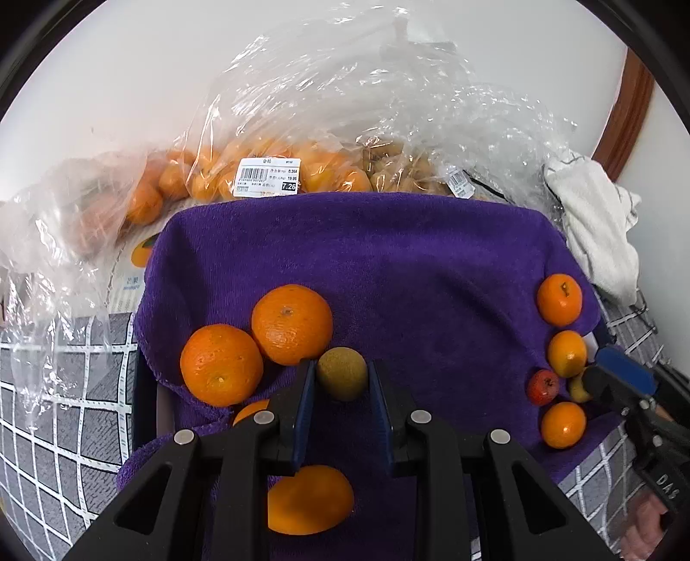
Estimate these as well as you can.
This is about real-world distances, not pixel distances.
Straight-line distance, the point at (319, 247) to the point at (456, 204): 113 millimeters.
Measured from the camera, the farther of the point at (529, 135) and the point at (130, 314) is the point at (529, 135).
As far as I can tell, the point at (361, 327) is 155 millimeters from the camera.
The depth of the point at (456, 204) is 185 millimeters.
